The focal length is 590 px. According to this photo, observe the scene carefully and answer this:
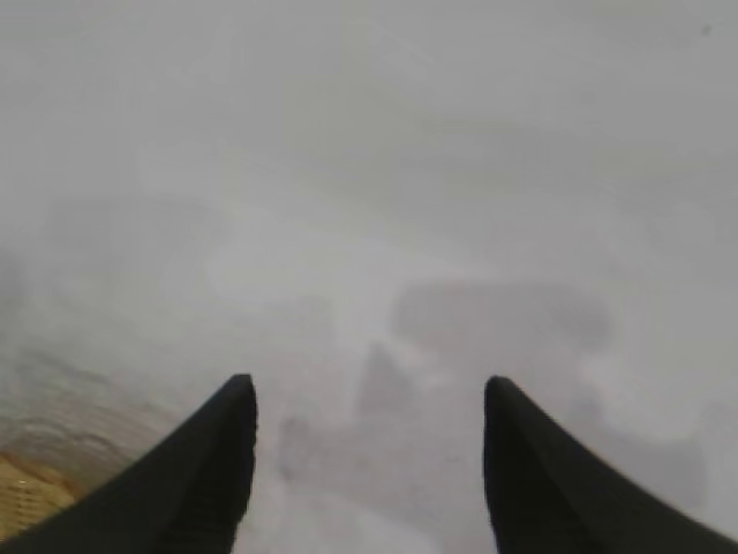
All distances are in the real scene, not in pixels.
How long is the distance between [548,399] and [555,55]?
16.2cm

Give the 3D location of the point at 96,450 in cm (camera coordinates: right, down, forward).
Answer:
(-12.5, 8.4, 27.0)

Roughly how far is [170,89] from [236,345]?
15.1 centimetres

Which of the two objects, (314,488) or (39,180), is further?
(39,180)

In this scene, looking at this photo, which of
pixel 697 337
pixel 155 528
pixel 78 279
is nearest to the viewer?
pixel 155 528

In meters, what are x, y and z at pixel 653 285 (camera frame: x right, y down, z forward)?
(0.117, 0.009, 0.248)

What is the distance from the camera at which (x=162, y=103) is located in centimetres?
32.1

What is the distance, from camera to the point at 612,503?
0.253 ft

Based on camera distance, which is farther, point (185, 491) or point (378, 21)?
point (378, 21)

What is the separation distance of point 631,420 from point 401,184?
0.142 m

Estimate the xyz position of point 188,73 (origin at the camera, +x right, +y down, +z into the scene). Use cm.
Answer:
(-9.9, -10.3, 32.1)

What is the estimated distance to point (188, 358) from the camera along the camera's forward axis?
0.268 metres

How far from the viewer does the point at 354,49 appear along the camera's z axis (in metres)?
0.305

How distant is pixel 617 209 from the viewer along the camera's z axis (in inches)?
10.39

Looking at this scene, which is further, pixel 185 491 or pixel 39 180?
pixel 39 180

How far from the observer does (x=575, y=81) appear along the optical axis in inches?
10.98

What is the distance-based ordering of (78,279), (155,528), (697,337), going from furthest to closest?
(78,279)
(697,337)
(155,528)

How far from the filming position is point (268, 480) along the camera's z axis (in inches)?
9.67

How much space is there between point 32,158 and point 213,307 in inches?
5.71

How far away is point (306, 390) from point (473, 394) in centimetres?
7.0

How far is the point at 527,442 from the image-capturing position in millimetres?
94

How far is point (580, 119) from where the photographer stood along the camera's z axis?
27.5cm
